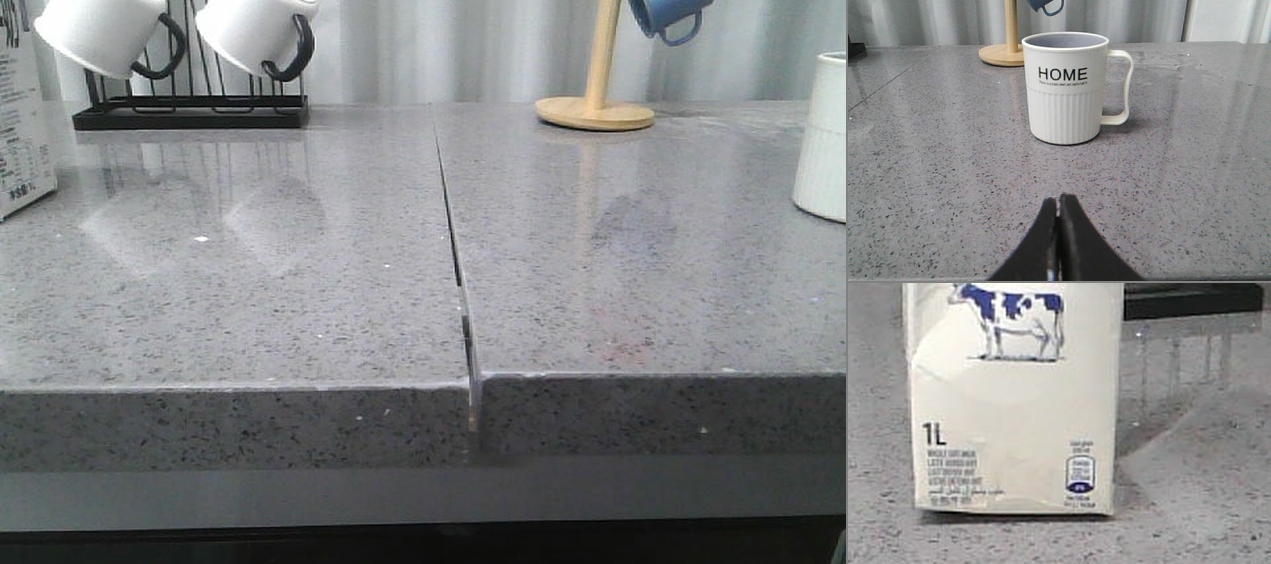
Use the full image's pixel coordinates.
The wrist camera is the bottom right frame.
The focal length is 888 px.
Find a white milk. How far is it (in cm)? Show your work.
Position in the image: (1014, 376)
Edges: (905, 320), (1122, 320)
Span in pixels = 1122 - 905 = 217 px
Actual span ≈ 7.4 cm
Depth = focal length × actual span / span in pixels = 888 × 7.4 / 217 = 30.3 cm
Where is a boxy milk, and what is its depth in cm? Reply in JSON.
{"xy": [1017, 322], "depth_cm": 29.9}
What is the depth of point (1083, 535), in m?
0.324
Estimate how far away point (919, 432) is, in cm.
31.9
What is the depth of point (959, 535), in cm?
32.8
